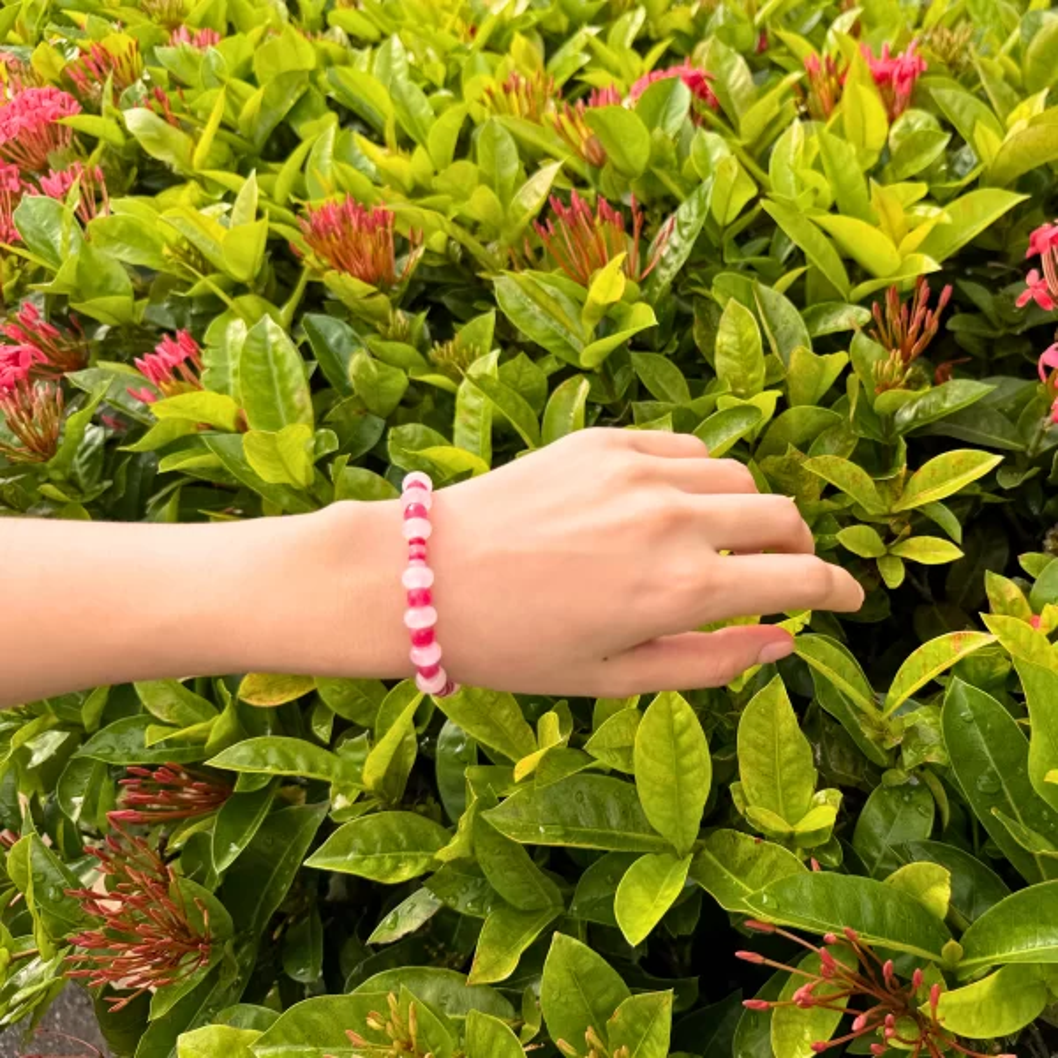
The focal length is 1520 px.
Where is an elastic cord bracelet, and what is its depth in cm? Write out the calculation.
Pixel: (422, 588)
Endpoints: (413, 473), (434, 697)
Span in the image = sqrt((434 - 413)^2 + (697 - 473)^2) = 225 px
Real span: about 6.5 cm
Distance from the camera = focal length * real span / span in the image = 1520 * 6.5 / 225 = 43.9 cm
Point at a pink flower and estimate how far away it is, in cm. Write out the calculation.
Pixel: (595, 238)
Endpoints: (535, 226), (662, 249)
Span in the image = sqrt((662 - 535)^2 + (249 - 226)^2) = 129 px
Real span: about 4.9 cm
Distance from the camera = focal length * real span / span in the image = 1520 * 4.9 / 129 = 57.7 cm
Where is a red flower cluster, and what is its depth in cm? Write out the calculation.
Pixel: (136, 923)
Endpoints: (124, 831), (145, 991)
Span in the image = sqrt((145 - 124)^2 + (991 - 831)^2) = 161 px
Real span: about 5.2 cm
Distance from the camera = focal length * real span / span in the image = 1520 * 5.2 / 161 = 49.1 cm
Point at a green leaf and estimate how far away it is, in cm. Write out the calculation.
Pixel: (852, 910)
Endpoints: (748, 896), (1000, 905)
Span in the image = sqrt((1000 - 748)^2 + (905 - 896)^2) = 252 px
Real span: about 6.7 cm
Distance from the camera = focal length * real span / span in the image = 1520 * 6.7 / 252 = 40.4 cm
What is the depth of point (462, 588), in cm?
43.6
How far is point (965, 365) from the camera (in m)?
0.62
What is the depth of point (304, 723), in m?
0.55
